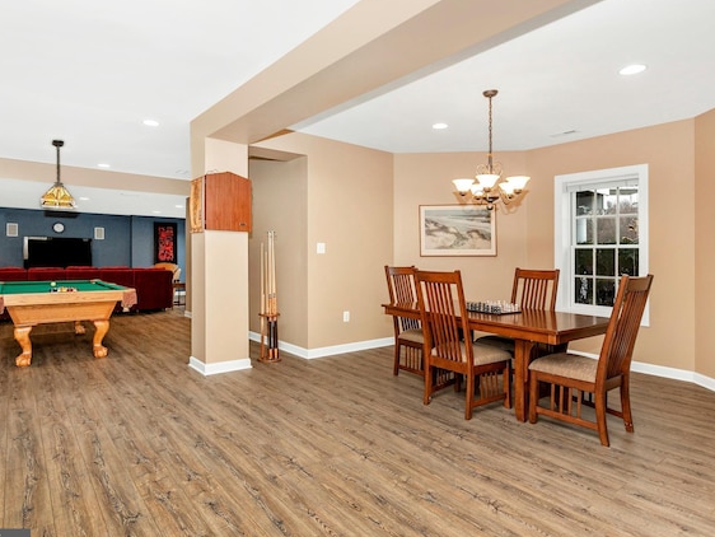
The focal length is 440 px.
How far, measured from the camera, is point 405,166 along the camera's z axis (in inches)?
220

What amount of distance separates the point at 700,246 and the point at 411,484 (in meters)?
3.66

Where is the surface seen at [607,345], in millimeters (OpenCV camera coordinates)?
(1461, 448, 2668)

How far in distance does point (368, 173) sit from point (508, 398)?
10.0 ft

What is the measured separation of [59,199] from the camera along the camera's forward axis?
487cm

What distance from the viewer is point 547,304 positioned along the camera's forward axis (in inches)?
173

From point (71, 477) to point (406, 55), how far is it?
2.80 meters

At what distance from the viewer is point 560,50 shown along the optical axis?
9.29ft

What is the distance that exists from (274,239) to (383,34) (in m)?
3.34

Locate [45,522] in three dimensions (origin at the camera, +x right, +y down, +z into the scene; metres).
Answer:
(-1.32, 1.07, 1.84)

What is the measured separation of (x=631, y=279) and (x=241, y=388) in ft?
9.74

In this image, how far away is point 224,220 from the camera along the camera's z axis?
4.19 metres

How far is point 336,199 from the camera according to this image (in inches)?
199

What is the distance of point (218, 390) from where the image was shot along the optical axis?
3710mm

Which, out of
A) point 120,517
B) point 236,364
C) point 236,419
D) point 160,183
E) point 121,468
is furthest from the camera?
point 160,183

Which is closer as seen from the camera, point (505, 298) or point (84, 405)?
point (84, 405)

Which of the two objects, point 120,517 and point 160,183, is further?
point 160,183

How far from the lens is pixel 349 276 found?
520 cm

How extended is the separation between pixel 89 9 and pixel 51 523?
99.7 inches

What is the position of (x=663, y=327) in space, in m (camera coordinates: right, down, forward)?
(2.97, 0.57, 4.44)

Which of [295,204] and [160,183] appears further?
[160,183]

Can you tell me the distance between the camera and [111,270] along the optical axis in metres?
8.09

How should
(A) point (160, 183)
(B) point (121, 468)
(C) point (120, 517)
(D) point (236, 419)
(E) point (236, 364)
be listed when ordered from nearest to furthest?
1. (C) point (120, 517)
2. (B) point (121, 468)
3. (D) point (236, 419)
4. (E) point (236, 364)
5. (A) point (160, 183)
